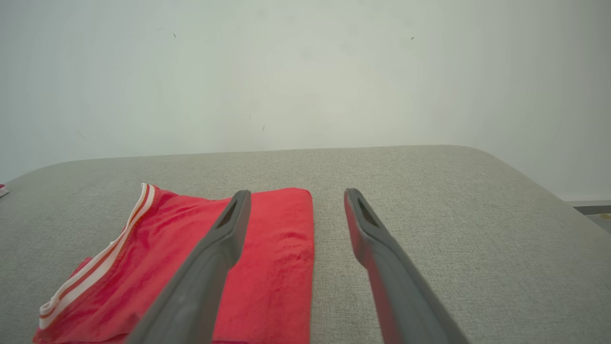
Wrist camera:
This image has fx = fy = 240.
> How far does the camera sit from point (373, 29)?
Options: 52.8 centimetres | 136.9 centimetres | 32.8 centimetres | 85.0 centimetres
52.8 centimetres
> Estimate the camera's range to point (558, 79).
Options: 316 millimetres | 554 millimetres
554 millimetres
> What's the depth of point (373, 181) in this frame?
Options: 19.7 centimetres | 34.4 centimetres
34.4 centimetres
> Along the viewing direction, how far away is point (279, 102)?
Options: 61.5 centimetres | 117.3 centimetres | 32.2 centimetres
61.5 centimetres
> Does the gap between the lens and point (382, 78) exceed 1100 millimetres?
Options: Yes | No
No
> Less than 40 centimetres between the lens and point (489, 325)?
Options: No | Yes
Yes
